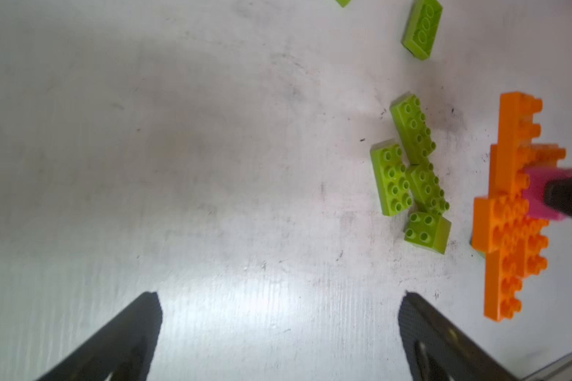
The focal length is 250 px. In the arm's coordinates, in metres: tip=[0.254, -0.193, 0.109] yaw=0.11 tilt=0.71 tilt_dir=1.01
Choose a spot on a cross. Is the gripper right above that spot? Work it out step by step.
Cross: pixel (504, 221)
Where the gripper would land: (219, 248)
Offset right in the image ~ 0.163 m
Offset up in the image ~ 0.019 m
Image right, in the arm's axes = (cos(yaw), sin(yaw)) = (cos(0.11), sin(0.11)) = (0.994, 0.110)
Image up, in the arm's axes = (-sin(yaw), cos(yaw)) = (-0.110, 0.994)
Move = offset right * image right + offset up * image up = 0.163 * (0.994, 0.110) + 0.019 * (-0.110, 0.994) = (0.160, 0.037) m
Target = tip + move = (0.254, -0.193) + (0.160, 0.037) = (0.414, -0.156) m
Distance to move = sqrt(0.160**2 + 0.037**2) = 0.164 m
Lined up (within 0.02 m)? 0.164 >= 0.02, so no
